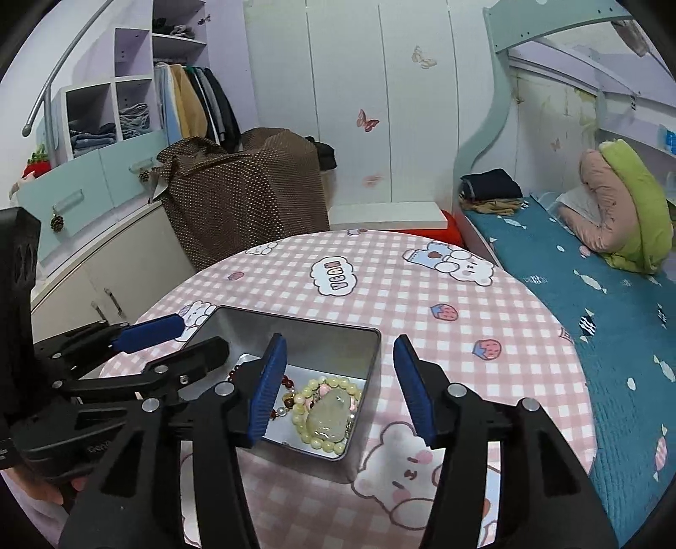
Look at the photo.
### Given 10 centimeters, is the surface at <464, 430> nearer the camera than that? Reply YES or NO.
YES

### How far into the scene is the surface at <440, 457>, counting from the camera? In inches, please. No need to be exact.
Approximately 6 inches.

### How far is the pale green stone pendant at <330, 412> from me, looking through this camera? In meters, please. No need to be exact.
0.17 meters or so.

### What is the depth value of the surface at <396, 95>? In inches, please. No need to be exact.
That's 44 inches.

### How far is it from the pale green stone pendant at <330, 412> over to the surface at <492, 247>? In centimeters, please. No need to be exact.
Around 100 centimeters.

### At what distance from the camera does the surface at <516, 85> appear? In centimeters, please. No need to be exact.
The depth is 92 centimeters.

